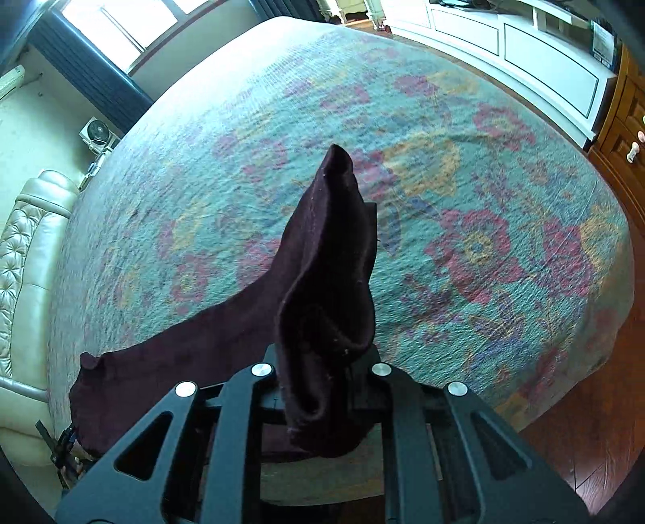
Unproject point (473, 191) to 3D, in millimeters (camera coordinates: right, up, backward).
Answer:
(134, 65, -190)

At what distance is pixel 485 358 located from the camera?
14.1cm

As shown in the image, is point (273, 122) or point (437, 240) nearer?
point (437, 240)

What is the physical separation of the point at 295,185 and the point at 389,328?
0.582ft

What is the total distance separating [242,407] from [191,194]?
1.173ft

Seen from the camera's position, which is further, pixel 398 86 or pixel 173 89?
pixel 173 89

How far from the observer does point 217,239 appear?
0.270 meters

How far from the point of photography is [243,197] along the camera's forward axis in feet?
0.916

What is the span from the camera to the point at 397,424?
0.054 m

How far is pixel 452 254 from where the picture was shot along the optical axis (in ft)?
0.583

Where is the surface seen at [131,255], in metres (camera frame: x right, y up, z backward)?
(-0.365, 0.014, -0.355)

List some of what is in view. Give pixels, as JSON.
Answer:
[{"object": "wooden dresser", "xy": [621, 133]}, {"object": "pants", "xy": [169, 355]}]

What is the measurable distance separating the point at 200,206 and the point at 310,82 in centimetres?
27.9

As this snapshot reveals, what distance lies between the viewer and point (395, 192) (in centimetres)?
21.5

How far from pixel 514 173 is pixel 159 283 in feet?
1.463

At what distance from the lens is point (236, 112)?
15.23 inches

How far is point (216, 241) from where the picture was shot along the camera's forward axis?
26.9 centimetres

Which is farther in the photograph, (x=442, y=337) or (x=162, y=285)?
(x=162, y=285)
